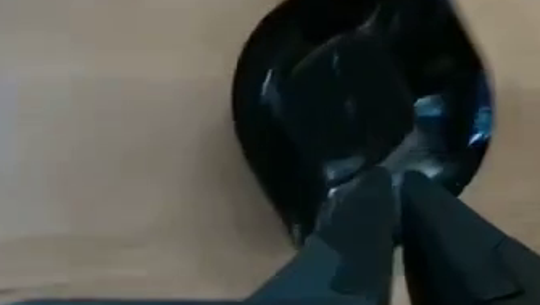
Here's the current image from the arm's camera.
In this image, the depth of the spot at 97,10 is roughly sixteen centimetres.
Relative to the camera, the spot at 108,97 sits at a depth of sixteen centimetres.
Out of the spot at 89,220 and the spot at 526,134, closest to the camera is the spot at 89,220.
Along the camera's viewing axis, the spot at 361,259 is seven centimetres out.
